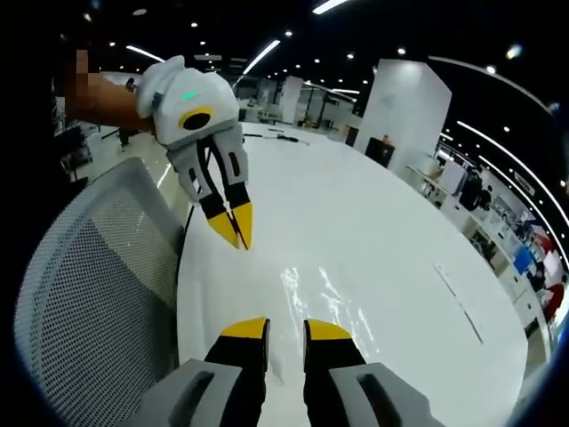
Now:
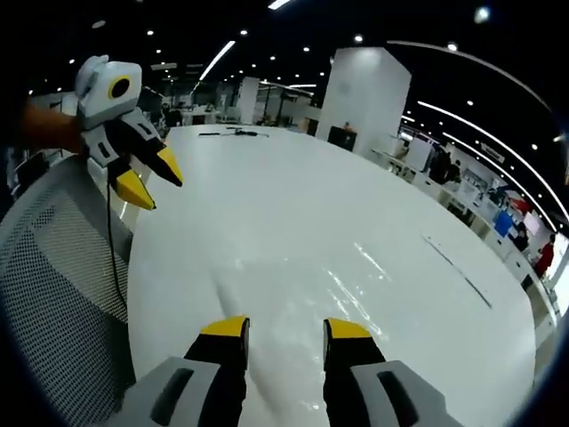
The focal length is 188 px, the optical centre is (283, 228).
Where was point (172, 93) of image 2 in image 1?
hidden
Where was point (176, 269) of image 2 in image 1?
[222, 266]
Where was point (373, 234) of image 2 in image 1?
[388, 258]
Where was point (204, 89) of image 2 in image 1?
[246, 83]
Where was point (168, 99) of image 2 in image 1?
hidden
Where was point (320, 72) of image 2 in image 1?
[363, 80]
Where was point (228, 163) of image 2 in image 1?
[269, 171]
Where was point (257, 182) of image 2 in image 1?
[294, 195]
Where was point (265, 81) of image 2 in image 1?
[308, 82]
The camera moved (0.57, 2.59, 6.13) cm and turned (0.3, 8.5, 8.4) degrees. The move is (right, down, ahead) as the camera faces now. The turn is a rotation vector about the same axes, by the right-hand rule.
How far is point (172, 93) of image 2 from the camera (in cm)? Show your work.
In image 1: hidden, so can't triangulate
Estimated depth ≈ 366.8 cm
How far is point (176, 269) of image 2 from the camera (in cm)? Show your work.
In image 1: (222, 266)
Lens distortion: too large to triangulate
Estimated depth ≈ 19.6 cm
